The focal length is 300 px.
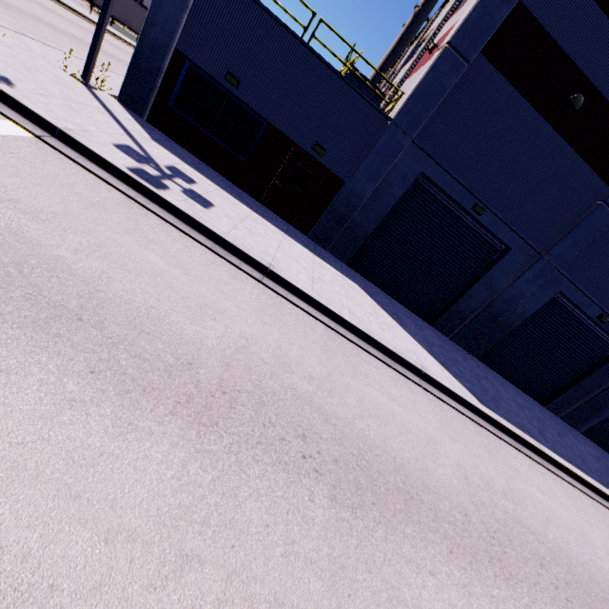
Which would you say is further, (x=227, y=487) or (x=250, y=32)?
(x=250, y=32)

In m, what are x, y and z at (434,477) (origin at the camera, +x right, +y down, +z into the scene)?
(2.24, 2.98, 5.25)

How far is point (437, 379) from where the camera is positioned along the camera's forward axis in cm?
842

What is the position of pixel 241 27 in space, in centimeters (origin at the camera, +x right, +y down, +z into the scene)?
(-199, -871, 956)

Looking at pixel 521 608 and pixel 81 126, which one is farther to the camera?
pixel 81 126

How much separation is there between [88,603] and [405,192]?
12.8 metres

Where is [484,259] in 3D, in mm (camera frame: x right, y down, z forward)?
(7569, -1897, 12781)

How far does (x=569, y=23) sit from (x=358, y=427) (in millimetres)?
13385

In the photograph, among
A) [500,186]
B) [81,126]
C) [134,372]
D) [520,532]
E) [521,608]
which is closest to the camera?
[134,372]

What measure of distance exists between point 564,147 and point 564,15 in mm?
3754

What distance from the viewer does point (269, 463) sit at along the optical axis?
136 inches

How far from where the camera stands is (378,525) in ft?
12.2

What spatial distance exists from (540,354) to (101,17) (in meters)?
21.1

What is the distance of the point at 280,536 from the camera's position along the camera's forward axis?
2916 mm

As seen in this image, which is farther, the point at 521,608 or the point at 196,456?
the point at 521,608

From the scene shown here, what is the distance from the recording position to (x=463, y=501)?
205 inches

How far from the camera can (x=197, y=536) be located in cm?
251

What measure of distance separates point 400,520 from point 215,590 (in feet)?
8.69

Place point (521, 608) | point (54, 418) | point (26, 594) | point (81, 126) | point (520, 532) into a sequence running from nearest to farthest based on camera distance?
point (26, 594), point (54, 418), point (521, 608), point (520, 532), point (81, 126)

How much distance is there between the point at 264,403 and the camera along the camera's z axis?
412 cm

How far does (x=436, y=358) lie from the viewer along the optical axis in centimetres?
1010

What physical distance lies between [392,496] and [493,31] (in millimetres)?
12798

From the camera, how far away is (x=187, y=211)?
6762mm
